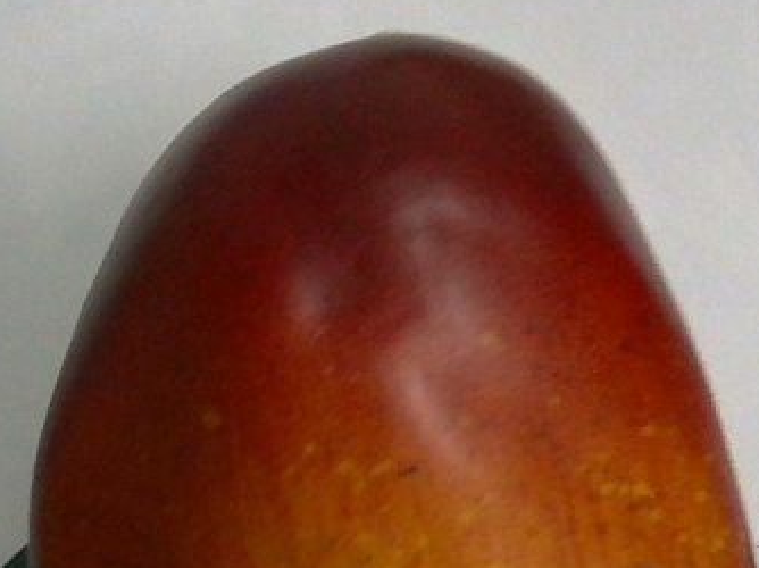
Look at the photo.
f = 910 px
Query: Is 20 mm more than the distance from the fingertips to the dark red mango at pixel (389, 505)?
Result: No
